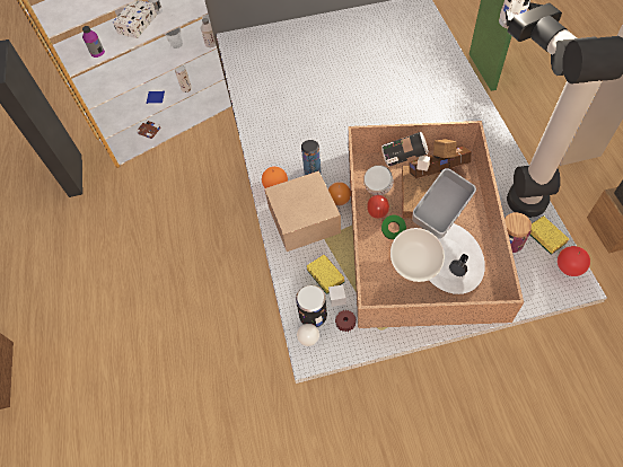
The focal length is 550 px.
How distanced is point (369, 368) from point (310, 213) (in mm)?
870

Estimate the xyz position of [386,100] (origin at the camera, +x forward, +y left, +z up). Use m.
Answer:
(1.867, -0.257, 0.450)

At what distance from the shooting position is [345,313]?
4.695 ft

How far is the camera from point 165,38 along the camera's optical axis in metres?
2.683

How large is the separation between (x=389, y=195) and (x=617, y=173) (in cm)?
152.7

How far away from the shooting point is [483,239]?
154.6 centimetres

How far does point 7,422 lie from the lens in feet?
6.936

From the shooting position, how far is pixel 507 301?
1313 millimetres

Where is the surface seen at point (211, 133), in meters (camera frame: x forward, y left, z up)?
(2.850, 0.509, 0.511)

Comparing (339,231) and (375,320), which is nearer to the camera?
(375,320)

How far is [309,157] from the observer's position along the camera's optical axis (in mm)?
1606

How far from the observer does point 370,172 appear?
5.225 ft

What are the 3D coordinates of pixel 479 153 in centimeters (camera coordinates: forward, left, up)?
(164.7, -50.8, 24.0)

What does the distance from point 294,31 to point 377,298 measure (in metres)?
1.155

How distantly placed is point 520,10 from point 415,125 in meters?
0.421

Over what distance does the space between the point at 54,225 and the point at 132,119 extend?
61.2 cm

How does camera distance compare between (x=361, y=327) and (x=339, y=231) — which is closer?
(x=361, y=327)

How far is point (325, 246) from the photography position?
1.571m

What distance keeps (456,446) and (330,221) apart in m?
1.022

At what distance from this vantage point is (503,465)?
6.260 ft
